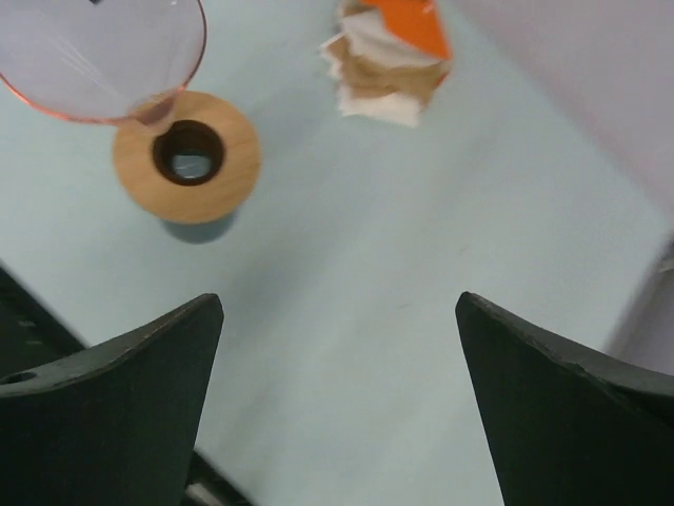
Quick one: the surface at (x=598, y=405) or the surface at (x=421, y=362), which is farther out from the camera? My answer is the surface at (x=421, y=362).
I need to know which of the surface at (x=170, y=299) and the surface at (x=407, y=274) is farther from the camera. The surface at (x=407, y=274), by depth.
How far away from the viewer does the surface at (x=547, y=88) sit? Depth: 0.645 m.
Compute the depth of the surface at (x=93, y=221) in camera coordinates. Approximately 0.449 m.
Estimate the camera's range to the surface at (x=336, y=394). 0.473 m from the camera.
